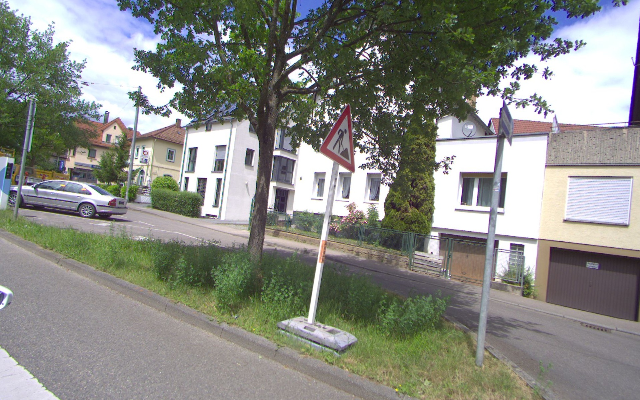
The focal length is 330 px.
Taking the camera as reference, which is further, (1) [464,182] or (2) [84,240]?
(1) [464,182]

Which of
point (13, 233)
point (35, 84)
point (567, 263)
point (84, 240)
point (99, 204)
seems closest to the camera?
point (84, 240)

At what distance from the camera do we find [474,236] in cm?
1398

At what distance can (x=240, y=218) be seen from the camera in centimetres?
2801

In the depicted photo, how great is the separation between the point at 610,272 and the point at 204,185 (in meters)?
28.0

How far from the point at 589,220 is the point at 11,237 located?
16.7 metres

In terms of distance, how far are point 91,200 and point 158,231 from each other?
3.61 metres

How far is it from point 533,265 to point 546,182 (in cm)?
307

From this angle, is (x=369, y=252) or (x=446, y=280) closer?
(x=446, y=280)

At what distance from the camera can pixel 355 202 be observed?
60.9 feet

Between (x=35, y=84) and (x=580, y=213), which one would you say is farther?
(x=35, y=84)

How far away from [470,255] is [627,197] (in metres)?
5.51

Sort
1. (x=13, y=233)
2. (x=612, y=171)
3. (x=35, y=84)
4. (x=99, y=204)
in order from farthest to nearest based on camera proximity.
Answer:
(x=35, y=84), (x=99, y=204), (x=612, y=171), (x=13, y=233)

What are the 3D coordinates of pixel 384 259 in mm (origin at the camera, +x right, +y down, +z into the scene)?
(2666, 2056, 13852)

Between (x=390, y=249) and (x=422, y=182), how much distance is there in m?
3.16

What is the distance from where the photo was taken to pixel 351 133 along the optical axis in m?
4.14

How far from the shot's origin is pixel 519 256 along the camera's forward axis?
42.3ft

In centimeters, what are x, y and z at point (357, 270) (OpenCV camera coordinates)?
(120, 199, 1101)

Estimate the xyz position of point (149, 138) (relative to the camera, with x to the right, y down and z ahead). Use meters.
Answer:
(-20.03, -7.85, 38.24)

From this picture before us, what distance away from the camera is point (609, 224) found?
11.3 meters

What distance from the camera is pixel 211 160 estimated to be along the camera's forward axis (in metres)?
29.0

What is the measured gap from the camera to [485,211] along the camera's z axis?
539 inches

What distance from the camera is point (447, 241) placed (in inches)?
486
